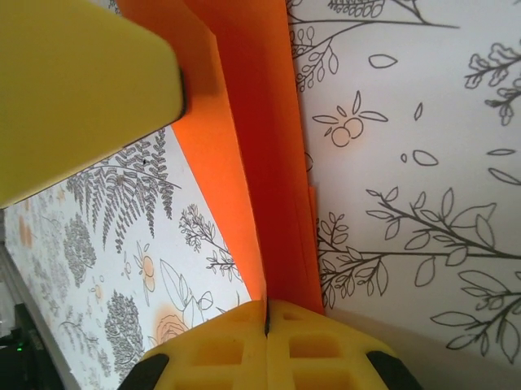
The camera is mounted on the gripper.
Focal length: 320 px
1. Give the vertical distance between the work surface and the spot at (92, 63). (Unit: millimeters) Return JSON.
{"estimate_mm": 52}
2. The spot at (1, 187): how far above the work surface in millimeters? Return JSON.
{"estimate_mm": 65}
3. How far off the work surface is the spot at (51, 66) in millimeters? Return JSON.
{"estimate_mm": 58}
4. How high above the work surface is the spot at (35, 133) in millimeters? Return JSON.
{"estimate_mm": 60}
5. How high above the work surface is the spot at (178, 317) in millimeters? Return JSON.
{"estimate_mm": 0}
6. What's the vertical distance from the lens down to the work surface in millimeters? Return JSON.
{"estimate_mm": 70}
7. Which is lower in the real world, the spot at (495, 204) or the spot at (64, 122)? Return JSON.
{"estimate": "spot at (495, 204)"}
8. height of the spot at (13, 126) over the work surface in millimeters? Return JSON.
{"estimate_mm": 63}
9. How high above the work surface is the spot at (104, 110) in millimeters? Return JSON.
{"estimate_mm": 50}
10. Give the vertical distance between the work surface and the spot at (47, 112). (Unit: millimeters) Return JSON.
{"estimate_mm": 59}
